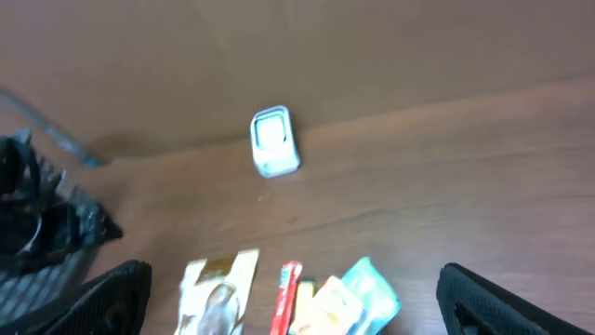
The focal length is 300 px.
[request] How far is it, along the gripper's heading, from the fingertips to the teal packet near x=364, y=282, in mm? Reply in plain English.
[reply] The gripper's remaining advance to be level with the teal packet near x=364, y=282 is 198 mm.
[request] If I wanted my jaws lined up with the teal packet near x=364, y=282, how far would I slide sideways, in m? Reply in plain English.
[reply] Taken left-right from the claw, the teal packet near x=364, y=282 is located 0.083 m right.
